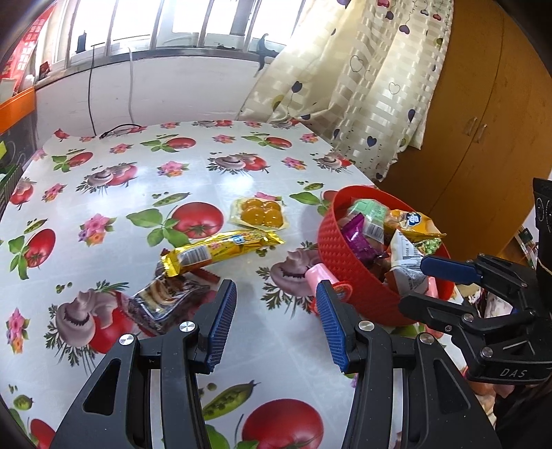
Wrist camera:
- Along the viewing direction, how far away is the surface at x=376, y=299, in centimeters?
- ~18.6 cm
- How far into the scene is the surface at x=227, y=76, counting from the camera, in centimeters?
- ~51.1 cm
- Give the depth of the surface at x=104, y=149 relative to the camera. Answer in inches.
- ~13.1 in
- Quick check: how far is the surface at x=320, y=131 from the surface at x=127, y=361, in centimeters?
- ~74.3 cm
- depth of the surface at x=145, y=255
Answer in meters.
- ~0.197 m
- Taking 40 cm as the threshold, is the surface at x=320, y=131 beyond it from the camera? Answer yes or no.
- Yes
